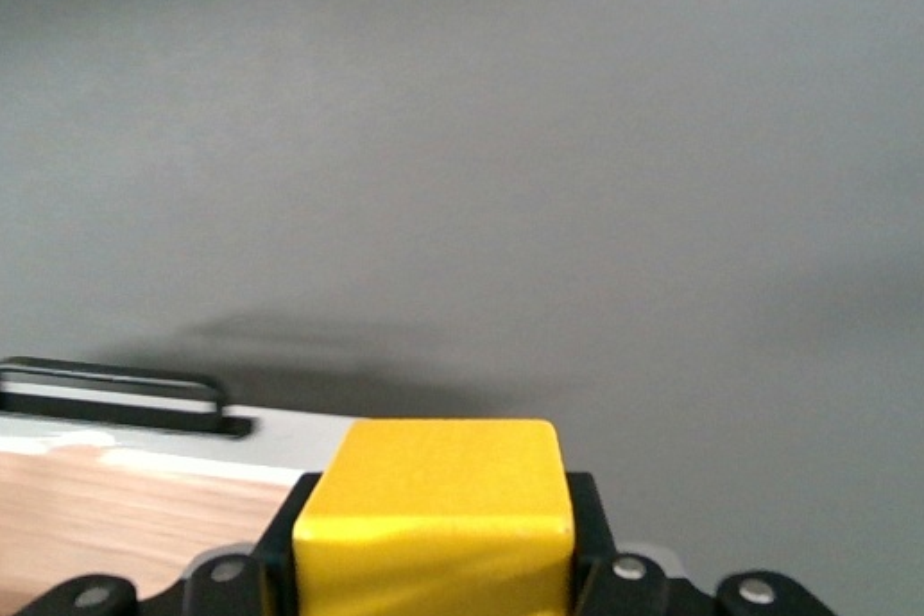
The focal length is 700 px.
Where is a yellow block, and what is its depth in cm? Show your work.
Location: (434, 525)
Edge pixels: (296, 559), (570, 559)
Size in the image = 570 − 296 = 274 px
Physical size ≈ 4.9 cm
Distance = focal length × physical size / size in the image = 700 × 4.9 / 274 = 12.5 cm
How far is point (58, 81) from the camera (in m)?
0.542
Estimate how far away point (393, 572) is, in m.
0.124
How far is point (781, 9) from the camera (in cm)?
47.7
